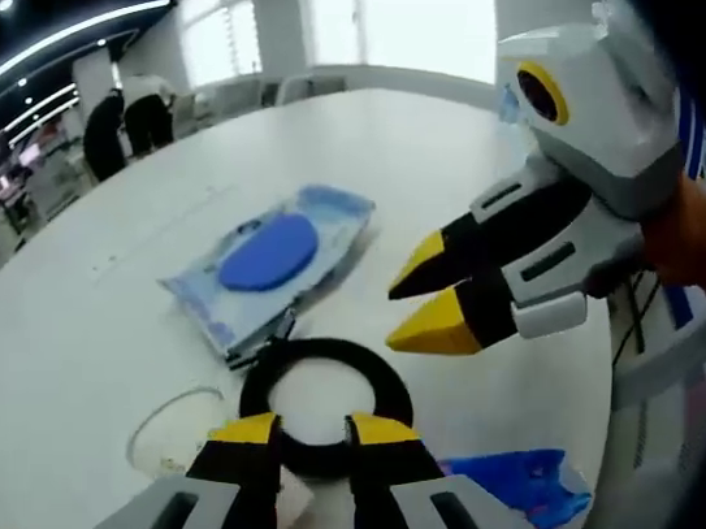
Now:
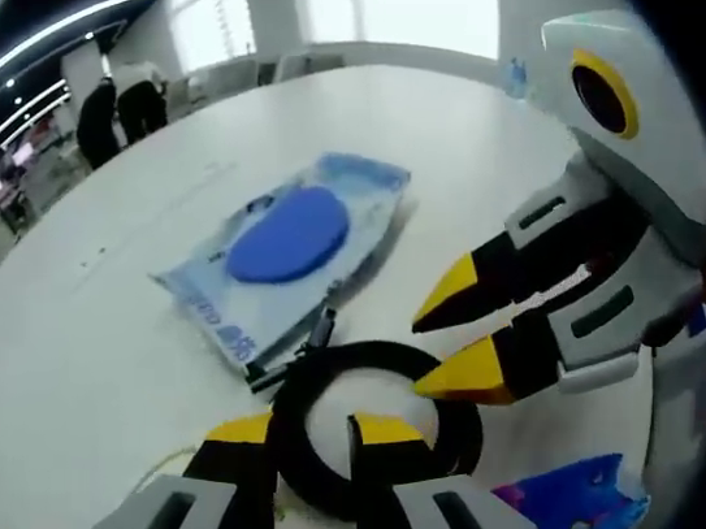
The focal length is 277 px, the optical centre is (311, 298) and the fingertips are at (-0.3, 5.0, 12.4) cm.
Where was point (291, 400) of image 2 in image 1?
[259, 377]
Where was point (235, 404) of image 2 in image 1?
[217, 382]
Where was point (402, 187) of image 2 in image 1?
[367, 215]
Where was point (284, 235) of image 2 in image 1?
[265, 253]
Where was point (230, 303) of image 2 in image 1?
[219, 305]
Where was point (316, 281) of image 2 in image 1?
[286, 291]
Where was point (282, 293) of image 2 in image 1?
[260, 299]
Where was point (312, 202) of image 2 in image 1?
[291, 226]
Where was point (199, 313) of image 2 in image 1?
[194, 311]
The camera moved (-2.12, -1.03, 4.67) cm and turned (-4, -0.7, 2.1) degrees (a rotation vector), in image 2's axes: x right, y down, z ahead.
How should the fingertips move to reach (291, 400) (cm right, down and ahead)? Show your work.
In image 1: (259, 377)
Lens distortion: small
With the camera's turn undone = (259, 377) rotated by (4, 0.7, -2.1) degrees = (266, 358)
Disparity in y = 358 - 400 = -42 px
Pixels from centre = 358 - 298 = 60 px
Depth = (focal length * move down - pixels from centre * move ahead) / disparity = (277 * (-1.03) - 60 * 4.67) / (-42) = (-285.31 - 280.2) / (-42) = -565.51 / (-42) = 13.5 cm
Right of the camera: about -1.0 cm
Down from the camera: about 5.3 cm
From the fingertips = (right, down, depth) - fingertips = (-1.0, 5.3, 13.5) - (-0.3, 5.0, 12.4) = (-0.7, 0.3, 1.1) cm
Would the fingertips close on that exact spot? maybe
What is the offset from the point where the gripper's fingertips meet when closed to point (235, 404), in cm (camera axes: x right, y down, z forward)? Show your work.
In image 1: (217, 382)
Lens distortion: small
With the camera's turn undone = (217, 382) rotated by (4, 0.7, -2.1) degrees = (225, 364)
Disparity in y = 364 - 404 = -40 px
Pixels from centre = 364 - 298 = 66 px
Depth = (focal length * move down - pixels from centre * move ahead) / disparity = (277 * (-1.03) - 66 * 4.67) / (-40) = (-285.31 - 308.22) / (-40) = -593.53 / (-40) = 14.8 cm
Right of the camera: about -4.4 cm
Down from the camera: about 6.2 cm
From the fingertips = (right, down, depth) - fingertips = (-4.4, 6.2, 14.8) - (-0.3, 5.0, 12.4) = (-4.1, 1.2, 2.4) cm
Would the fingertips close on that exact spot? no
